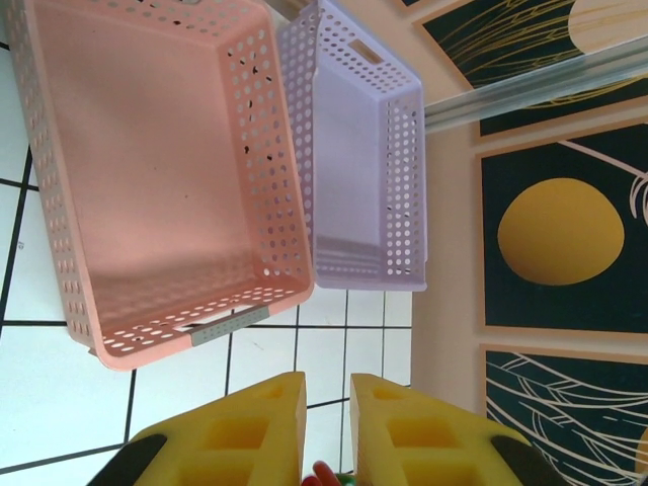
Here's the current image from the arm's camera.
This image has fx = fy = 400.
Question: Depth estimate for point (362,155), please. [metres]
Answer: about 0.631 metres

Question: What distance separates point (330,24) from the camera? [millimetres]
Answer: about 497 millimetres

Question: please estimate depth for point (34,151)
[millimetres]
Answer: about 287 millimetres

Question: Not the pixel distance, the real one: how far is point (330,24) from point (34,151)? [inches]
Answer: about 14.5 inches

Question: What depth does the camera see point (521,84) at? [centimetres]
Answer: about 69.1 centimetres

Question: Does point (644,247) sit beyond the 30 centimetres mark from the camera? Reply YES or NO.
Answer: YES

